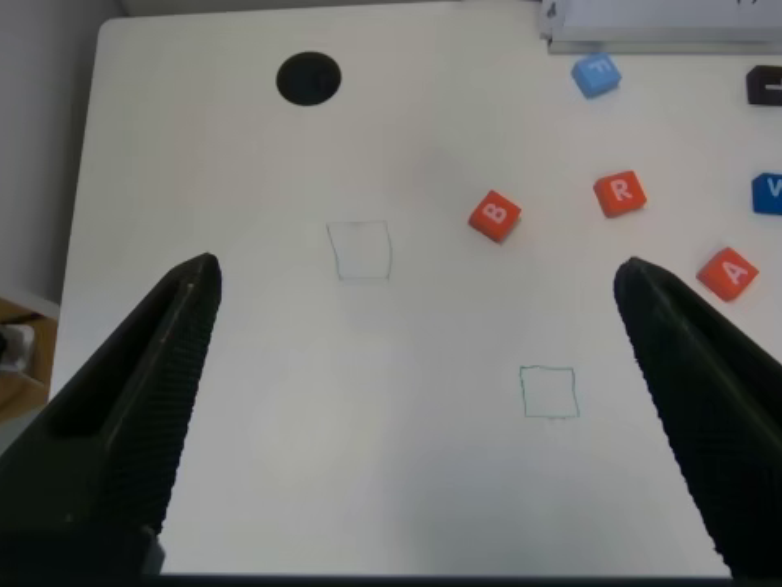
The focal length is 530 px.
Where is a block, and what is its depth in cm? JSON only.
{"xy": [727, 273], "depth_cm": 39.8}
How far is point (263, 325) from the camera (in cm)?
41.0
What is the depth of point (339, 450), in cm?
38.1
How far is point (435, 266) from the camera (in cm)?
42.2
